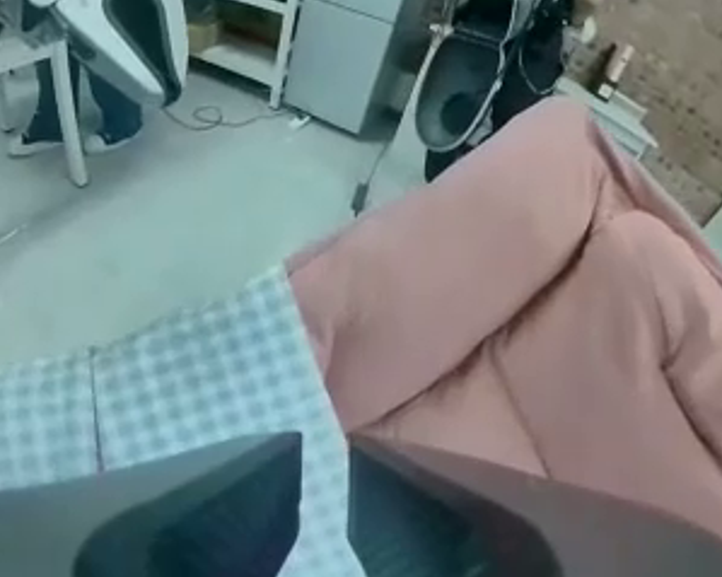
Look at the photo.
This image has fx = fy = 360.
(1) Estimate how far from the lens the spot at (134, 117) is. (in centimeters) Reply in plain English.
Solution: 129.4 centimeters, roughly.
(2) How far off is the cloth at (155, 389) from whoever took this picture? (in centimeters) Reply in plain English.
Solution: It's 29.1 centimeters away.
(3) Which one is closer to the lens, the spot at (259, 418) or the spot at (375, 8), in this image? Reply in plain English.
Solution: The spot at (259, 418) is nearer.
